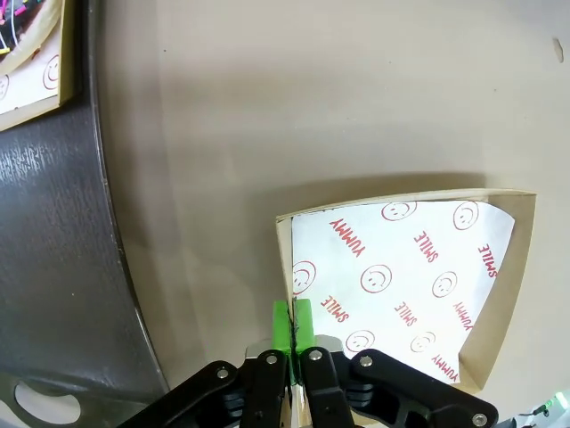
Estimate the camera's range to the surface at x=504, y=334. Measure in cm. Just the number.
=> 15.5
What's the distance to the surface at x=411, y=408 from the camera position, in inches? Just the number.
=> 3.0
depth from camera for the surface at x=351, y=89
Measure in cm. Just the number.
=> 13.6
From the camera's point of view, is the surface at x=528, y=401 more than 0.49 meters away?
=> No.
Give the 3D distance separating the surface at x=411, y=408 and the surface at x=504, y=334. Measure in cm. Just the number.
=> 12.5
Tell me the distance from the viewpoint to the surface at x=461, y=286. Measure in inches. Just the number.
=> 6.5
